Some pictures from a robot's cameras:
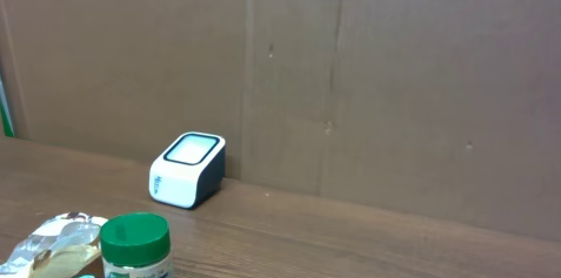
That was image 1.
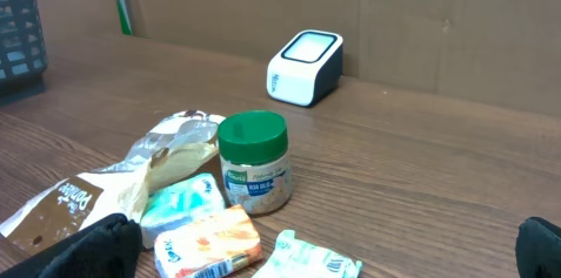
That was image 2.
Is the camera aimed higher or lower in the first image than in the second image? higher
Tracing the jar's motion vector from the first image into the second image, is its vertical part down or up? up
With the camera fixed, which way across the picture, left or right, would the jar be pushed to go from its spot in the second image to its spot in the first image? left
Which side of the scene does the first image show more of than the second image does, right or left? right
